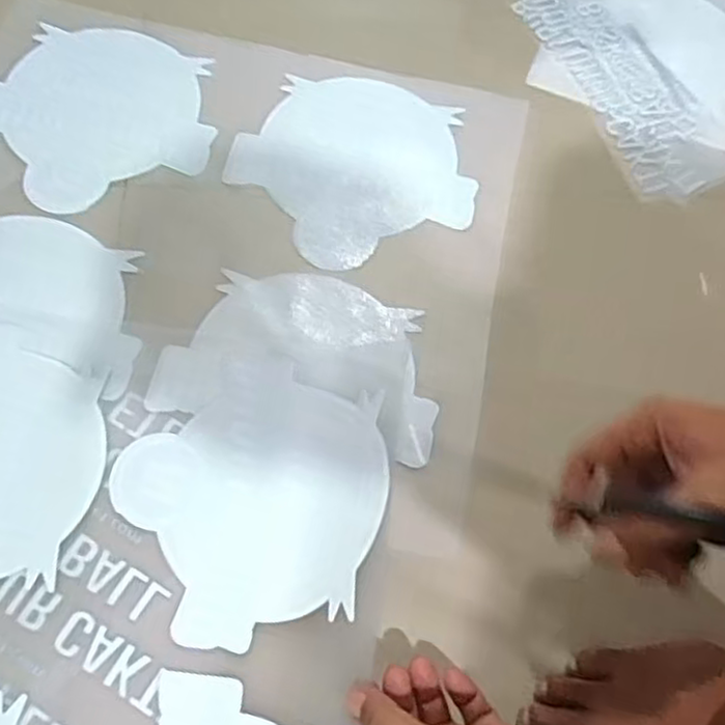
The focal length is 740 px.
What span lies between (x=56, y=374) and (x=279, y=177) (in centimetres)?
23.7

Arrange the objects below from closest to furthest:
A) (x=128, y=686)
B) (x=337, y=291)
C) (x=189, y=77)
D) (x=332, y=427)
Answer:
(x=128, y=686) → (x=332, y=427) → (x=337, y=291) → (x=189, y=77)

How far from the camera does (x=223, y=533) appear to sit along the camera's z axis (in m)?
0.496

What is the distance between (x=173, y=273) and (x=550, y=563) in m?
0.349

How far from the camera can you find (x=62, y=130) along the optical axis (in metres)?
0.623

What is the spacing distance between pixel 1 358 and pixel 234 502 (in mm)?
203

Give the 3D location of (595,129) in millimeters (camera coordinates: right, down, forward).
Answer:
(203, -203, 662)

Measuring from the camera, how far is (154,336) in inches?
21.73

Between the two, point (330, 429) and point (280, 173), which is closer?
point (330, 429)

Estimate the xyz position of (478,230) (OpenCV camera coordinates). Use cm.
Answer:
(9.4, -10.7, 61.2)

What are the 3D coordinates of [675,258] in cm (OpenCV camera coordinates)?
(26.0, -8.6, 62.8)

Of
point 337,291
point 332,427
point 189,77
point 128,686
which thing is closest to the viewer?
point 128,686

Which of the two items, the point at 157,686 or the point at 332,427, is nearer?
the point at 157,686

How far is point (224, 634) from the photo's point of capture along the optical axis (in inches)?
18.31

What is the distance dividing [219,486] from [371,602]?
130 mm

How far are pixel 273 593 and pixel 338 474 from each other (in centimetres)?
9.0

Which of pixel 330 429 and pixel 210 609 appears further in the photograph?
pixel 330 429

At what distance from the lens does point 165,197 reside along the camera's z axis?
598 mm

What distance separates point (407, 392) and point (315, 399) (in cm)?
6.7

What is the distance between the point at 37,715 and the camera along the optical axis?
441 mm

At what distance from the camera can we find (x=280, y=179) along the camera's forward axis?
61.6cm

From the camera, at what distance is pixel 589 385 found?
58.3 centimetres

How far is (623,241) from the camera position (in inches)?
24.89
